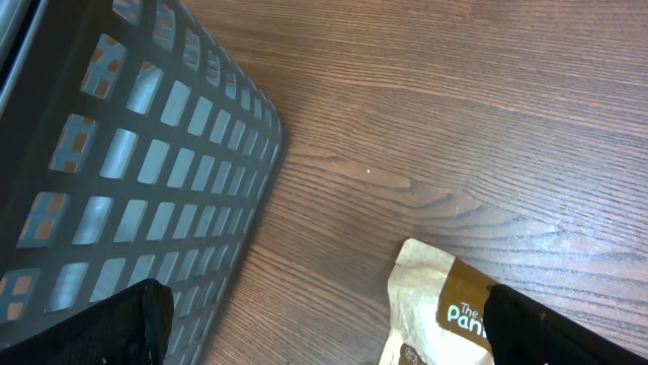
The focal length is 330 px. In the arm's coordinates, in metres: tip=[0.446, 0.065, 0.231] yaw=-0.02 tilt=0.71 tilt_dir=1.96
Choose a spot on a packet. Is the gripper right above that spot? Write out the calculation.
Packet: pixel (437, 288)
Where the gripper would land: (398, 262)
Error right in the image ≈ 0.031 m
Error up in the image ≈ -0.019 m
Image right, in the arm's axes = (cos(yaw), sin(yaw)) = (cos(-0.02), sin(-0.02)) = (1.000, -0.020)
Image up, in the arm's axes = (-sin(yaw), cos(yaw)) = (0.020, 1.000)
Move = error right × image right + error up × image up = 0.031 × (1.000, -0.020) + (-0.019) × (0.020, 1.000) = (0.031, -0.020) m
Target = tip + move = (0.446, 0.065) + (0.031, -0.020) = (0.477, 0.045) m
Length of the move = √(0.031² + (-0.020)²) = 0.037 m
Lined up (within 0.02 m)? 0.037 ≥ 0.02, so no
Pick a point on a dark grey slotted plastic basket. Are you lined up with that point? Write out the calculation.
Dark grey slotted plastic basket: pixel (145, 141)
Where the gripper would land: (398, 262)
Error right in the image ≈ -0.113 m
Error up in the image ≈ 0.069 m
Image right, in the arm's axes = (cos(yaw), sin(yaw)) = (cos(-0.02), sin(-0.02)) = (1.000, -0.020)
Image up, in the arm's axes = (-sin(yaw), cos(yaw)) = (0.020, 1.000)
Move = error right × image right + error up × image up = -0.113 × (1.000, -0.020) + 0.069 × (0.020, 1.000) = (-0.112, 0.071) m
Target = tip + move = (0.446, 0.065) + (-0.112, 0.071) = (0.334, 0.136) m
Length of the move = √((-0.112)² + 0.071²) = 0.133 m
Lined up (within 0.02 m)? 0.133 ≥ 0.02, so no
